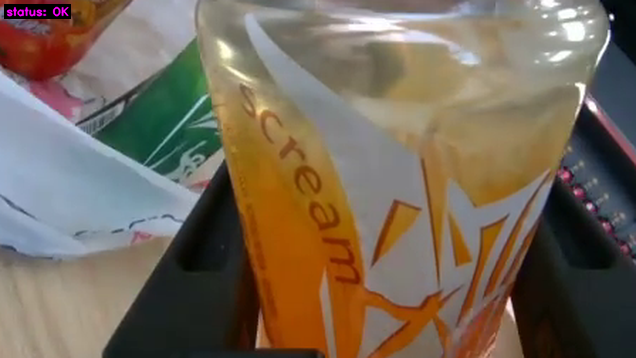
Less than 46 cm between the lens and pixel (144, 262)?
yes

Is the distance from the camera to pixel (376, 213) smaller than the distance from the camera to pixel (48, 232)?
yes

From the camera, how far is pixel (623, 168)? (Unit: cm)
176.5 cm

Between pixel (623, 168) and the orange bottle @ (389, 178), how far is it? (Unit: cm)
208.8 cm

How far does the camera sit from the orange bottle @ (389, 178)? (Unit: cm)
6.5 cm

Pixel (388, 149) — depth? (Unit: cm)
6.3 cm

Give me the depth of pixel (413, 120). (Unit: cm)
6.2 cm

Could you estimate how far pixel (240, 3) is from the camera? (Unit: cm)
6.6 cm

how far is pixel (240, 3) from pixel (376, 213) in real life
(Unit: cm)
3.6 cm

